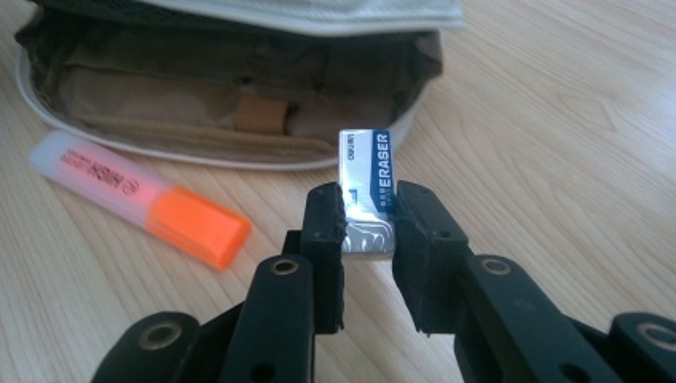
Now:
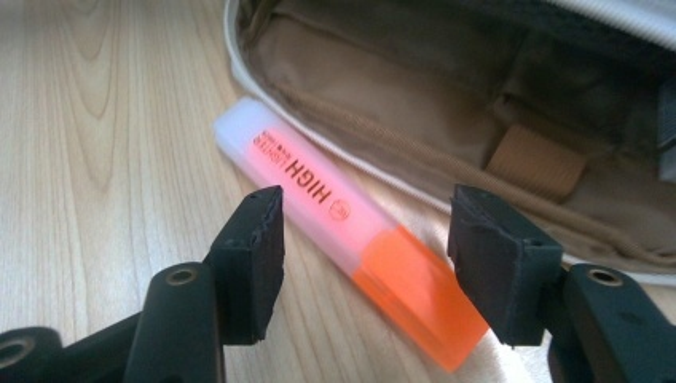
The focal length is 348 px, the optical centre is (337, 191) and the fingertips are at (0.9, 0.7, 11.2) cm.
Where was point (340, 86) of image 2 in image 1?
[128, 105]
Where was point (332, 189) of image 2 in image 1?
[124, 175]
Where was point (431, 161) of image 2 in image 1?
[200, 136]
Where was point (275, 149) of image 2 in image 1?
[77, 159]
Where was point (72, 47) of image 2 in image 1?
out of view
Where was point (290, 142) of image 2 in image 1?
[90, 152]
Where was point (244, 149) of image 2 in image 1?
[54, 166]
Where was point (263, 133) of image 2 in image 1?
[68, 151]
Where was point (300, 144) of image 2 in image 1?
[97, 151]
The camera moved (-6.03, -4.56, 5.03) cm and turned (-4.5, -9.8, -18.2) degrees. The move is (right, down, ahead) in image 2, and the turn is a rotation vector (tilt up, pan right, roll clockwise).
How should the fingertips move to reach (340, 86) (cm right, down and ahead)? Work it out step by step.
Match in image 1: (128, 105)
Lens distortion: small
Corrected for the turn = (128, 105) rotated by (4.5, 9.8, 18.2) degrees = (235, 34)
Disparity in x = 235 - 340 = -105 px
Pixels from centre = 235 - 337 = -102 px
Depth = (focal length · move right - pixels from centre · move ahead) / disparity = (348 · (-6.03) - (-102) · 5.03) / (-105) = (-2098.44 - (-513.06)) / (-105) = -1585.38 / (-105) = 15.1 cm
Right of the camera = (x - centre x) · depth / focal length = (340 - 337) · 15.1 / 348 = 0.1 cm
Down from the camera = (y - centre y) · depth / focal length = (86 - 191) · 15.1 / 348 = -4.6 cm
From the fingertips = (right, down, depth) - fingertips = (0.1, -4.6, 15.1) - (0.9, 0.7, 11.2) = (-0.8, -5.3, 3.9) cm
Would the fingertips close on that exact spot? no
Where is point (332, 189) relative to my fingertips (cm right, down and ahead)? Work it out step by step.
Match in image 1: (124, 175)
Lens distortion: small
Corrected for the turn = (124, 175) rotated by (4.5, 9.8, 18.2) degrees = (214, 98)
Disparity in x = 214 - 332 = -118 px
Pixels from centre = 214 - 337 = -123 px
Depth = (focal length · move right - pixels from centre · move ahead) / disparity = (348 · (-6.03) - (-123) · 5.03) / (-118) = (-2098.44 - (-618.69)) / (-118) = -1479.75 / (-118) = 12.5 cm
Right of the camera = (x - centre x) · depth / focal length = (332 - 337) · 12.5 / 348 = -0.2 cm
Down from the camera = (y - centre y) · depth / focal length = (189 - 191) · 12.5 / 348 = -0.1 cm
From the fingertips = (right, down, depth) - fingertips = (-0.2, -0.1, 12.5) - (0.9, 0.7, 11.2) = (-1.1, -0.8, 1.3) cm
Would the fingertips close on that exact spot? maybe
